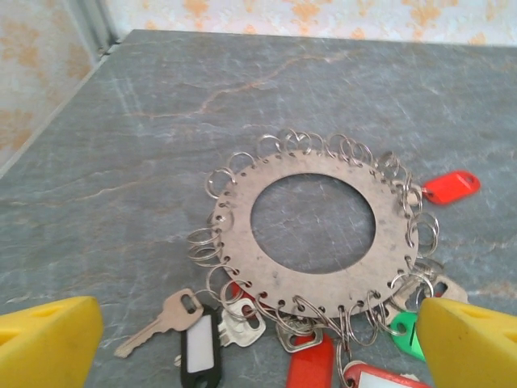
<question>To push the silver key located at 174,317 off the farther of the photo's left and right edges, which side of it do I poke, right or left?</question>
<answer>Left.</answer>
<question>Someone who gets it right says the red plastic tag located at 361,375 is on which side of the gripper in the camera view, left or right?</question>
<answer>Right.</answer>
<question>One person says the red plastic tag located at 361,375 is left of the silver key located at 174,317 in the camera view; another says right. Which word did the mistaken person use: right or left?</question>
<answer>Left.</answer>
